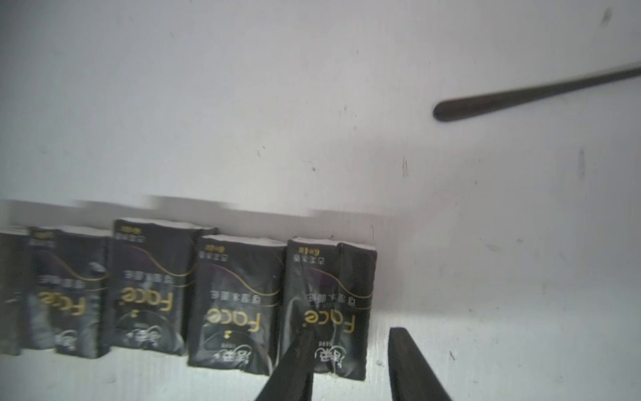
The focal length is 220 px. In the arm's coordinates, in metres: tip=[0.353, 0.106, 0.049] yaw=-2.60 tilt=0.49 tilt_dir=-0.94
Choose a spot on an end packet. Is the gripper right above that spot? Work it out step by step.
End packet: at (333, 305)
Spot straight below the gripper: (342, 323)
Error right in the picture ≈ -0.005 m
Error up in the picture ≈ 0.008 m
Picture right, in the arm's axes = (cos(yaw), sin(yaw)) = (cos(-2.60), sin(-2.60)) = (-0.857, -0.516)
Picture up, in the arm's axes = (-sin(yaw), cos(yaw)) = (0.516, -0.857)
Move = error right × picture right + error up × picture up = -0.005 × (-0.857, -0.516) + 0.008 × (0.516, -0.857) = (0.008, -0.004) m
New position = tip + move = (0.353, 0.106) + (0.008, -0.004) = (0.361, 0.102) m
Distance to move = √(0.008² + (-0.004)²) = 0.009 m
Lined up (within 0.02 m)? 0.009 < 0.02, so yes
